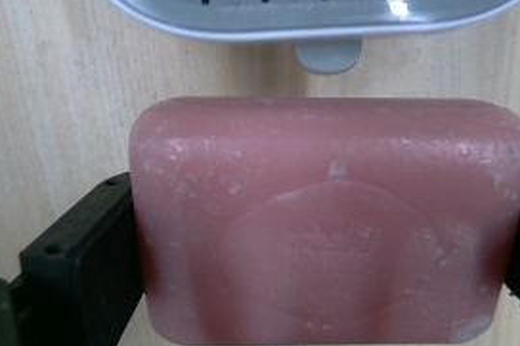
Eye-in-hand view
For the pink soap bar, the width is 4.6 centimeters.
The longest side of the pink soap bar is approximately 6.9 centimeters.
The camera is separated from the pink soap bar by 7.1 centimeters.
